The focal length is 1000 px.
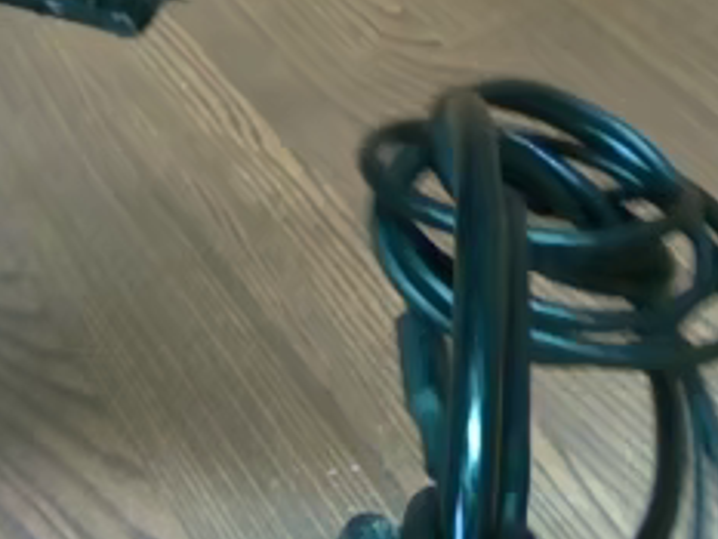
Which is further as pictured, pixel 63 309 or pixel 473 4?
pixel 473 4

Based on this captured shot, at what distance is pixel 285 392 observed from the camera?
51.0 centimetres

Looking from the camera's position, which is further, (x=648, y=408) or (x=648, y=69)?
(x=648, y=69)

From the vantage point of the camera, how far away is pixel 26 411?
52.1 cm

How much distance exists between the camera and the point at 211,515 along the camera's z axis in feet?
1.58

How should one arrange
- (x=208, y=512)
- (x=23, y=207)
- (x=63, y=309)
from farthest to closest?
(x=23, y=207) → (x=63, y=309) → (x=208, y=512)

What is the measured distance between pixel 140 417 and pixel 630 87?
339 mm

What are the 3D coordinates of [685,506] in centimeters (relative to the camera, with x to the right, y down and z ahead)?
(15.2, 11.0, 45.7)

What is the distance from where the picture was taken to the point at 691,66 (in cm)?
59.9

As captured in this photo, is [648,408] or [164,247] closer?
[648,408]

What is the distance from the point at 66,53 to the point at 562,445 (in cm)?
40.2

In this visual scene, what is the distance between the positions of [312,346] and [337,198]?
94mm

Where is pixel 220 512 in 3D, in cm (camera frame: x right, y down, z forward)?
(-6.2, 11.2, 48.1)

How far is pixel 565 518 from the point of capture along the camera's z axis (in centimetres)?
46.0

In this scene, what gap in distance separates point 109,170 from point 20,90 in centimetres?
9.5

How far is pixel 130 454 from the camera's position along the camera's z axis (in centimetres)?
50.2

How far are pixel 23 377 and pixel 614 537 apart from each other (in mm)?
303

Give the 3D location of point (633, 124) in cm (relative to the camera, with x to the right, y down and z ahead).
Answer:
(16.4, -8.6, 57.9)

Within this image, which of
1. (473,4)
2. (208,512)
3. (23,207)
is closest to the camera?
(208,512)

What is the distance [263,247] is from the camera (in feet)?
1.83

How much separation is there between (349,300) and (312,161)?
98mm

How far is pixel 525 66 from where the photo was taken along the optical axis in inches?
24.09

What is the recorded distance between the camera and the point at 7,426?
51.7 centimetres
